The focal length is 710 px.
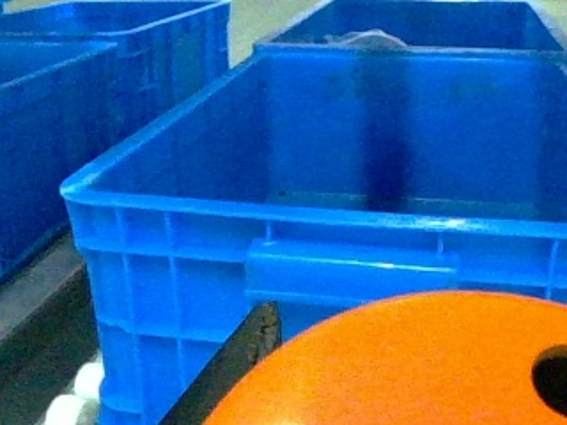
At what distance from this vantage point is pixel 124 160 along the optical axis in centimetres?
43.5

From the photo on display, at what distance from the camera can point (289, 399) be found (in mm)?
75

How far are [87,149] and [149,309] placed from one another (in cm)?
42.6

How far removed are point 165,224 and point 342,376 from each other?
0.967 feet

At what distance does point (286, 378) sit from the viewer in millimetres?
78

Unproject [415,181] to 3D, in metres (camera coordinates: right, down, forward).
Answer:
(0.144, -0.034, 0.760)

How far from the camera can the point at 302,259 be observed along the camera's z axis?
1.128 feet

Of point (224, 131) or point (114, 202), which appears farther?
point (224, 131)

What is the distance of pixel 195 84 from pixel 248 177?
41.8 centimetres

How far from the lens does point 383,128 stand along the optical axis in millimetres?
745

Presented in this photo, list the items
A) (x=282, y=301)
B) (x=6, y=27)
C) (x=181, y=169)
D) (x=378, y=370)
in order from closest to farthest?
(x=378, y=370) < (x=282, y=301) < (x=181, y=169) < (x=6, y=27)

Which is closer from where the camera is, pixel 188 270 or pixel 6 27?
pixel 188 270

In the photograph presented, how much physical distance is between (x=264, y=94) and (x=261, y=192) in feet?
0.339

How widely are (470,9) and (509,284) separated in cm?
86.1

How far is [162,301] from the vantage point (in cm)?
39.0

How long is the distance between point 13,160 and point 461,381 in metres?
0.631

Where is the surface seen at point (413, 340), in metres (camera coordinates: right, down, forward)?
(0.015, 0.014, 0.079)

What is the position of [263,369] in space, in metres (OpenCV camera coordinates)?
(-0.002, 0.017, 0.081)

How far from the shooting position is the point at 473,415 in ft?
0.227

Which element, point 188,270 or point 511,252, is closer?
point 511,252

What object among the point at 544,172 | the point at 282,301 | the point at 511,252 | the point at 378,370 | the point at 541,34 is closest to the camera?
the point at 378,370

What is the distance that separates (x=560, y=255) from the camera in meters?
0.327

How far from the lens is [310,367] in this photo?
78 millimetres
